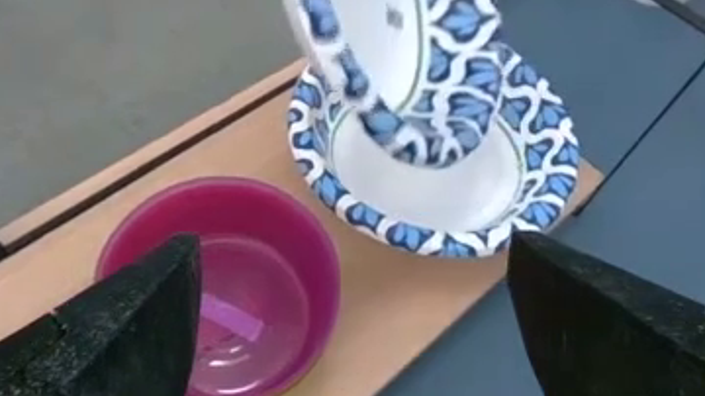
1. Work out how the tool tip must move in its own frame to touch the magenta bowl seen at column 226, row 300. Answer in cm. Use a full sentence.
In the tool frame, the magenta bowl seen at column 226, row 300 is offset from the fingertips by 5.0 cm to the left, 13.5 cm down and 19.5 cm forward.
